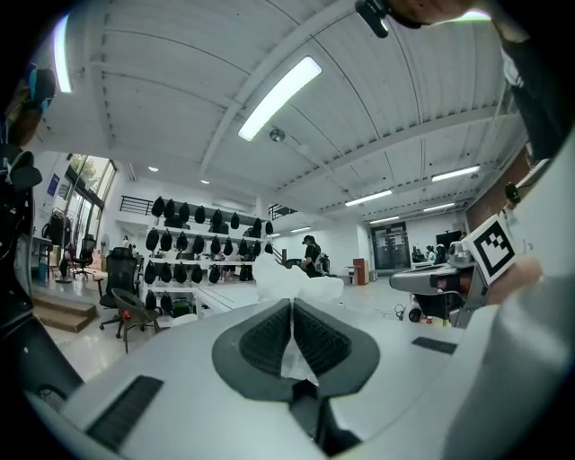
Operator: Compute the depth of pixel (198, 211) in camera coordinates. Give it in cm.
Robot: 172.7cm.
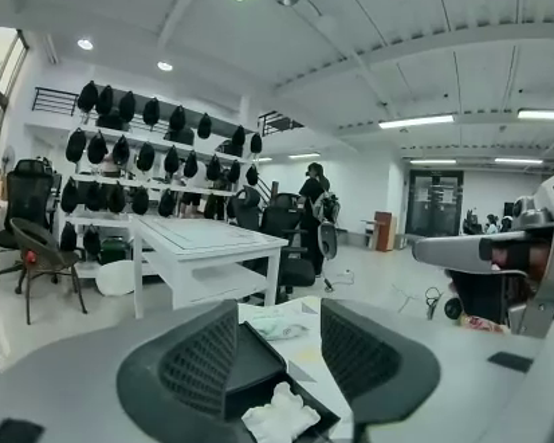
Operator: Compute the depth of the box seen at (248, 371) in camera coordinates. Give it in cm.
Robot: 29.5cm.
